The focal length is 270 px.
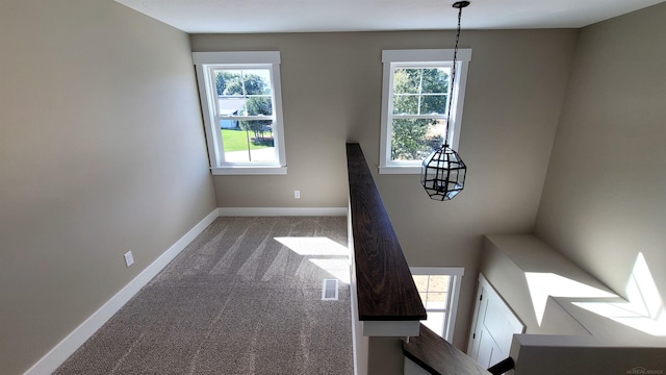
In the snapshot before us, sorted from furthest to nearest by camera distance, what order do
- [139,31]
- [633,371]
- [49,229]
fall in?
[139,31] → [633,371] → [49,229]

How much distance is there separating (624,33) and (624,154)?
111cm

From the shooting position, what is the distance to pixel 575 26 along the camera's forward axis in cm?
290

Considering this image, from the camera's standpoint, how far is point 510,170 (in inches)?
138

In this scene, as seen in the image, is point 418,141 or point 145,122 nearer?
point 145,122

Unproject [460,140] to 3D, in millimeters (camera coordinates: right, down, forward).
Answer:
(1604, -596, 3396)

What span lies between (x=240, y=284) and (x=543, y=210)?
12.6 feet

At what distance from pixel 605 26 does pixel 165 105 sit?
4393 millimetres

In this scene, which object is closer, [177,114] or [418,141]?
[177,114]

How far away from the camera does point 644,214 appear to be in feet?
7.64

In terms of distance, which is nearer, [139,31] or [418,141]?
[139,31]

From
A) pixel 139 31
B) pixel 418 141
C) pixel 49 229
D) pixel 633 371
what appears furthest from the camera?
pixel 418 141

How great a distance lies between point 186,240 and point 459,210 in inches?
137

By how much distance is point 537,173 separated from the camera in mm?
3504

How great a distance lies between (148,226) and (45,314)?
0.93m

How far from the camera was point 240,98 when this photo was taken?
3373 millimetres

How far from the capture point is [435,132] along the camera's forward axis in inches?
137

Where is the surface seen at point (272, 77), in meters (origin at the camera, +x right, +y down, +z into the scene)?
(-0.73, -1.31, 3.23)

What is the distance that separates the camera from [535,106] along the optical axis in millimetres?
3246

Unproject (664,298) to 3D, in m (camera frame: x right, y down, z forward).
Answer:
(2.64, 0.88, 2.15)

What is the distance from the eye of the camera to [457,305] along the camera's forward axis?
13.8 feet

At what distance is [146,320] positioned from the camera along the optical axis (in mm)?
1976

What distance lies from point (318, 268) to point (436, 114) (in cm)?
237
